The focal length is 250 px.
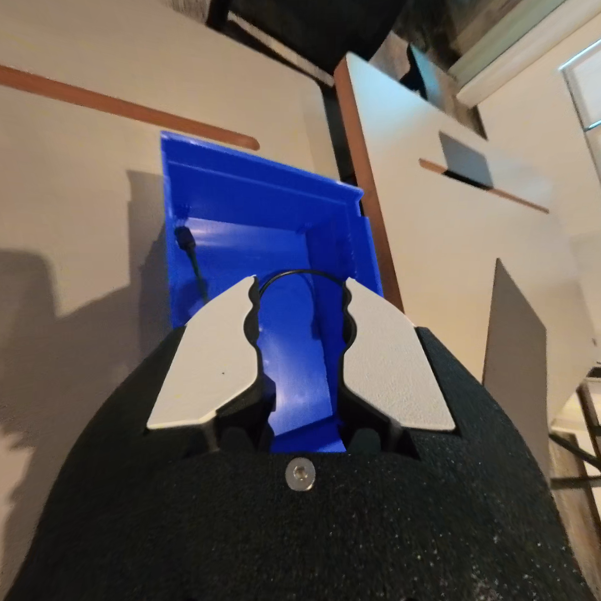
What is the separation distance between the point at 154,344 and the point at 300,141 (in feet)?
1.20

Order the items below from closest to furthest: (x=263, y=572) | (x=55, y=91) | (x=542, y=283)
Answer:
(x=263, y=572) → (x=55, y=91) → (x=542, y=283)

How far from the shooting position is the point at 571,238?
2.57 m

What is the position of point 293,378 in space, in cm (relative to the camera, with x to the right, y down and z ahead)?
(-0.8, 9.5, 30.6)

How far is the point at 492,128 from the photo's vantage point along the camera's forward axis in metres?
2.96

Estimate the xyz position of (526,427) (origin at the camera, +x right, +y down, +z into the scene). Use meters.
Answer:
(0.446, 0.251, 0.498)

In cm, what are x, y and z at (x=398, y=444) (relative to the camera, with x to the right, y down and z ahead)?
(2.4, 3.6, 6.3)

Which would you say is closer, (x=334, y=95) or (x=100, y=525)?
(x=100, y=525)

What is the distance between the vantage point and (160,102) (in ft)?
0.96

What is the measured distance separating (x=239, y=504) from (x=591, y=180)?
388.9 cm

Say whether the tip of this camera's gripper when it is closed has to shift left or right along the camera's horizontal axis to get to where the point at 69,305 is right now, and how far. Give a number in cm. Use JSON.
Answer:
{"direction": "left", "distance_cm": 19.7}

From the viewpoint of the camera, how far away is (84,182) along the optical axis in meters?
0.24

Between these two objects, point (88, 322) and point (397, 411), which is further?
point (88, 322)

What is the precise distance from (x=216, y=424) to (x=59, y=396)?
0.22m

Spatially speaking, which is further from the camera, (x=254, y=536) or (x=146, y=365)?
(x=146, y=365)

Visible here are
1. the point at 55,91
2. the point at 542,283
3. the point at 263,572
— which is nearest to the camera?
the point at 263,572

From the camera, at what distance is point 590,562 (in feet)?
7.78

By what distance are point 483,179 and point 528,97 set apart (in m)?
3.39

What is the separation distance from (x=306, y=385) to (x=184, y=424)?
0.27 meters

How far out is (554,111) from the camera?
2569 mm

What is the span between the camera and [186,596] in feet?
0.12

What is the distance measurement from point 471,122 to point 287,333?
159.13 inches

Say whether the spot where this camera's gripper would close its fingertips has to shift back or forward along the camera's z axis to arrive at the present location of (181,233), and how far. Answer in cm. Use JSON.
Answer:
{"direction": "forward", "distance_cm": 9.5}

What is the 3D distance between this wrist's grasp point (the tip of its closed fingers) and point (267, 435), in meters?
0.21

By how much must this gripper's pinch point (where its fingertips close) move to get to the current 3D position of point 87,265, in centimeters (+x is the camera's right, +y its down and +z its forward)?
(-19.2, -2.1, 8.4)

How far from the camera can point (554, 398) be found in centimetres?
61.9

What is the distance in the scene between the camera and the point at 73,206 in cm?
22.9
